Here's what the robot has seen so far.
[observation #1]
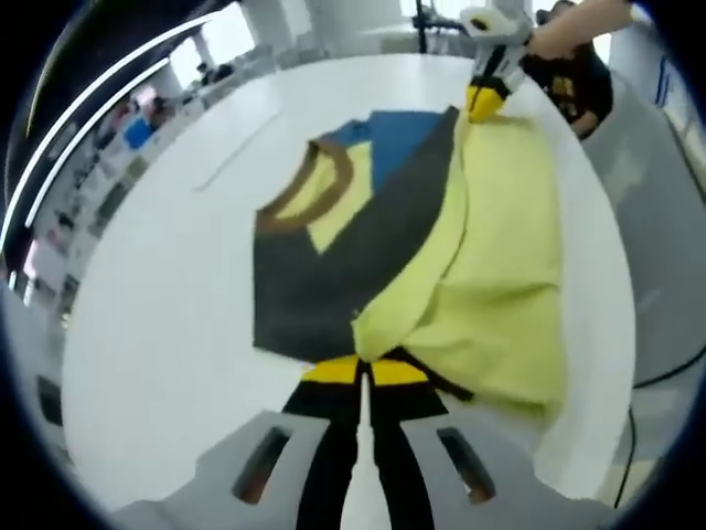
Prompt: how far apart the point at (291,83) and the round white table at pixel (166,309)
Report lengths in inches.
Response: The real-world distance between the point at (291,83) and the round white table at pixel (166,309) is approximately 26.4 inches.

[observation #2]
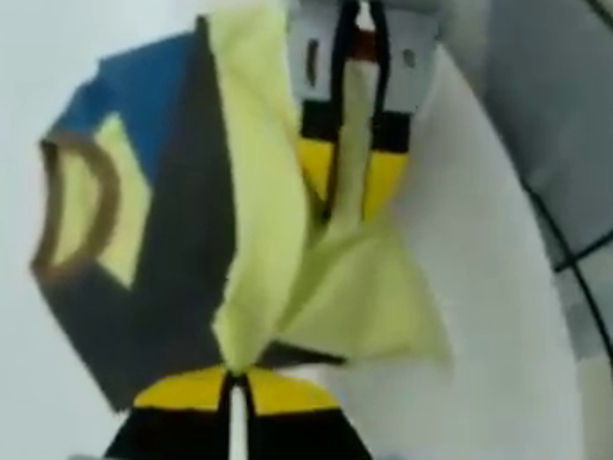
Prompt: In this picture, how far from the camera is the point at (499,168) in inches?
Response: The point at (499,168) appears at a camera distance of 10.9 inches.

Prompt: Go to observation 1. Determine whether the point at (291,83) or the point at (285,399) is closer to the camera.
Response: Looking at the point at (291,83) and the point at (285,399), what sits nearer the lens is the point at (285,399).

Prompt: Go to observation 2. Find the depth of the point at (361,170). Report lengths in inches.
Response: In camera coordinates, the point at (361,170) has a depth of 9.5 inches.

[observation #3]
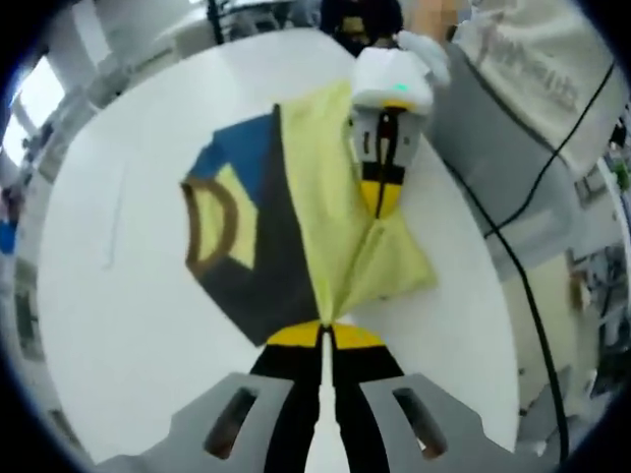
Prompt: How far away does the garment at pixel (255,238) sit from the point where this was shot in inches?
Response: The camera is separated from the garment at pixel (255,238) by 9.7 inches.

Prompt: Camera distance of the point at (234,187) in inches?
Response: The depth of the point at (234,187) is 10.6 inches.

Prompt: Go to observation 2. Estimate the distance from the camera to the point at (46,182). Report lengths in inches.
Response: The distance from the camera to the point at (46,182) is 10.1 inches.

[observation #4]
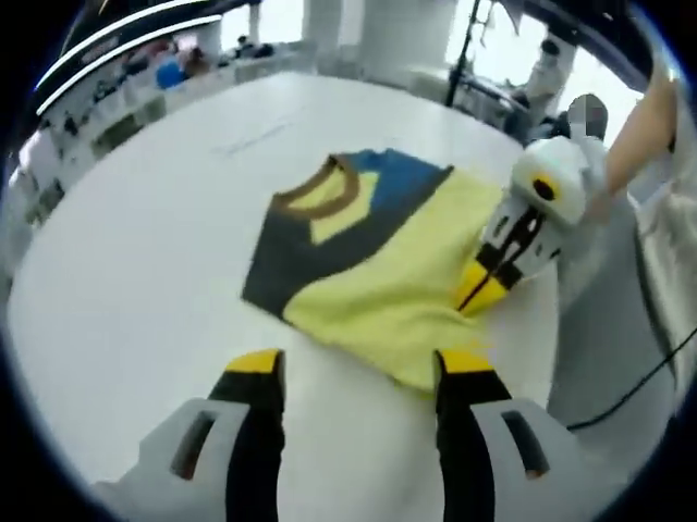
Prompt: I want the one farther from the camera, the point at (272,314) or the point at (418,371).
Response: In this photo, of the point at (272,314) and the point at (418,371), the more distant one is the point at (272,314).

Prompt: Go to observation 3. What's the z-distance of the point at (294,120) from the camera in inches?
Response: The range from the camera to the point at (294,120) is 11.6 inches.

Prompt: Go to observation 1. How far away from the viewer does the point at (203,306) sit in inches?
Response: Relative to the camera, the point at (203,306) sits at a depth of 7.2 inches.

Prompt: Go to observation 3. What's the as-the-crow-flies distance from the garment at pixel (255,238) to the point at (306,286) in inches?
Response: The distance separating the garment at pixel (255,238) and the point at (306,286) is roughly 3.2 inches.

